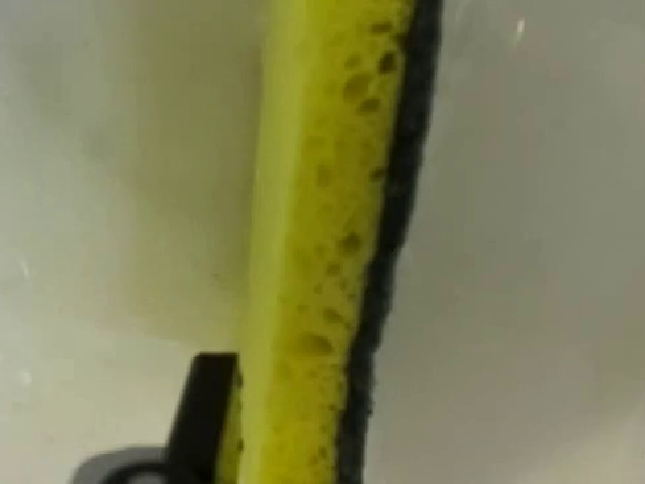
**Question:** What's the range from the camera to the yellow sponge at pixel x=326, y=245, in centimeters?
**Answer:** 17.8

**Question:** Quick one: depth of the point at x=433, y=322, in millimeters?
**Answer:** 261

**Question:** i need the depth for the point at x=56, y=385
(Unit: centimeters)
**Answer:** 24.4

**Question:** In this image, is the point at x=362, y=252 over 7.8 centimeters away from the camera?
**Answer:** Yes

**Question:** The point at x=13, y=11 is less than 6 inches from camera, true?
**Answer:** No

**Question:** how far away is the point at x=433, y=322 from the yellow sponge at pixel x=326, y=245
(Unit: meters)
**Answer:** 0.091

